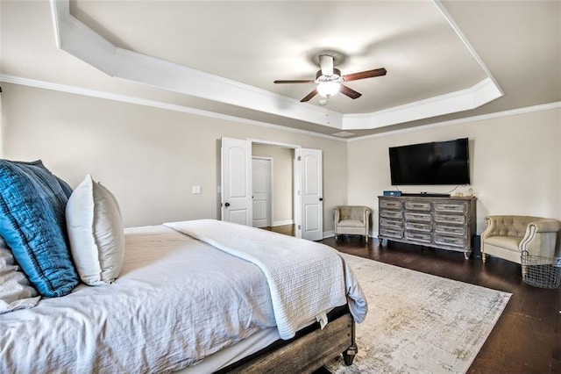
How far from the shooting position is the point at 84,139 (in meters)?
3.20

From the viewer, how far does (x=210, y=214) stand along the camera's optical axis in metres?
4.17

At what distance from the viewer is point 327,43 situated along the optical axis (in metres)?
2.63

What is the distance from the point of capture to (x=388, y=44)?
264 cm

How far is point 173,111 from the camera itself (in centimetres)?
383

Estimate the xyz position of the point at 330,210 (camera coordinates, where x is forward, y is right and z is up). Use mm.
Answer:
(6035, 1153, -541)

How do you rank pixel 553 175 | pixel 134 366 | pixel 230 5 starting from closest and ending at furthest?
pixel 134 366
pixel 230 5
pixel 553 175

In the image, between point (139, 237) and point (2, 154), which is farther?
point (2, 154)

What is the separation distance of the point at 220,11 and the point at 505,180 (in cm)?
492

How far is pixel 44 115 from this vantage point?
2992 mm

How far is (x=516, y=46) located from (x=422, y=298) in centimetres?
260

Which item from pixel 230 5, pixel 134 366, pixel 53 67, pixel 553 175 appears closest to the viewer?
pixel 134 366

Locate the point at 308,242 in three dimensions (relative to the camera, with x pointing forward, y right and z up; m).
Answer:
(1.86, 0.20, -0.40)

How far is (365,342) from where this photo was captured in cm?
205

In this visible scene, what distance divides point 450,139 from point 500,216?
1.60m

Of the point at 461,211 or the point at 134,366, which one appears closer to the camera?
the point at 134,366

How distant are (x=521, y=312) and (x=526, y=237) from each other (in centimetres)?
140

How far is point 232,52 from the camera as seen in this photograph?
9.18 ft

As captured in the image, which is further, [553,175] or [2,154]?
[553,175]

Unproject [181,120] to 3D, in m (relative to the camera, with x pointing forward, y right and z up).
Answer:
(3.89, -1.49, 0.99)

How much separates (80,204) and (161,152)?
8.87 ft

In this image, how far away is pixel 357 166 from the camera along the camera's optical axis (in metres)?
6.26

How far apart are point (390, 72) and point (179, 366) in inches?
142
